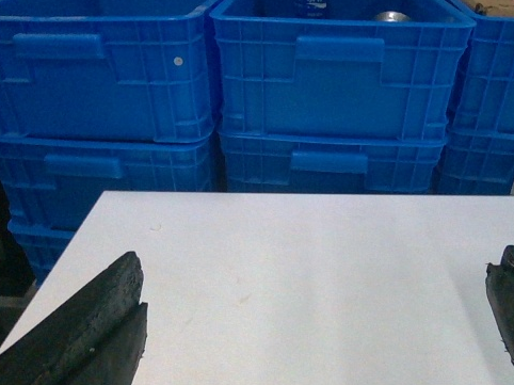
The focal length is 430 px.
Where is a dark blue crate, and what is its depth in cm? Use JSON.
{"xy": [54, 180], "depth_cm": 60.0}
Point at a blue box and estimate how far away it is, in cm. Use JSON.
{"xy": [95, 55], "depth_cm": 49.8}
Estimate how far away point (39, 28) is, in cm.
49.2
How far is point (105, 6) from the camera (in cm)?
86.2
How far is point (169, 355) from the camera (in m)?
0.362
